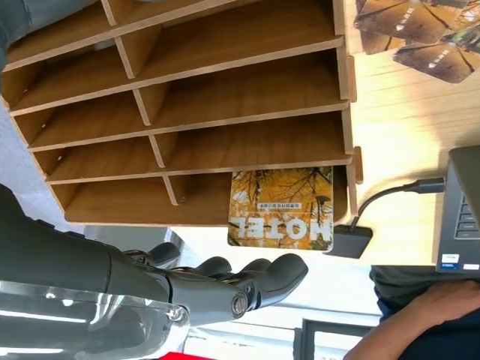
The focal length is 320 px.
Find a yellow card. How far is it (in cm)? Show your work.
Position in the image: (280, 208)
Edges: (229, 208), (334, 208)
Apparent span = 334 − 229 = 105 px
Actual span ≈ 5.3 cm
Depth = focal length × actual span / apparent span = 320 × 5.3 / 105 = 16.2 cm
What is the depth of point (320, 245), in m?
0.154
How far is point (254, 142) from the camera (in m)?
0.169
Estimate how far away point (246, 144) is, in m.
0.170
